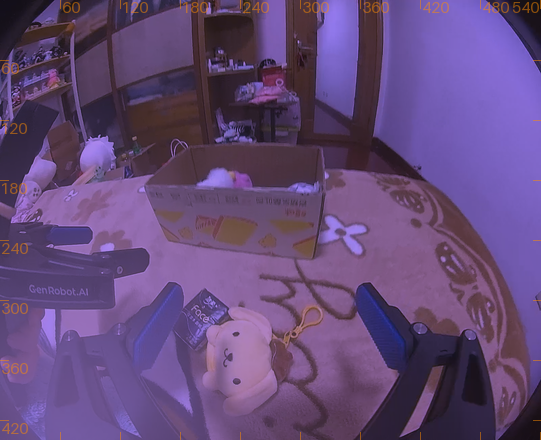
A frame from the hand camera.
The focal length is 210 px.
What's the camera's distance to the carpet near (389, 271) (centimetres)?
About 25.5 centimeters.

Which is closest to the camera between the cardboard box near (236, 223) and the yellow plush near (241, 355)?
The yellow plush.

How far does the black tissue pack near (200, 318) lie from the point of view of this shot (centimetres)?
About 20.3 centimeters.

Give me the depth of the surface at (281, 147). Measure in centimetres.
About 32.7 centimeters.

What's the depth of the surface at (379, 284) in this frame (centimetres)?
About 24.2 centimeters.

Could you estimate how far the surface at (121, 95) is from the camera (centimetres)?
About 102.7 centimeters.

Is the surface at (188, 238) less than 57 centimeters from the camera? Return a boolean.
True

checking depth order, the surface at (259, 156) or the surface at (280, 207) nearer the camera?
The surface at (280, 207).

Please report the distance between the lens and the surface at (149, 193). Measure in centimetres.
About 25.6 centimeters.

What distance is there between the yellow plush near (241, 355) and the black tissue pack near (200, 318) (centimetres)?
About 7.1 centimeters.

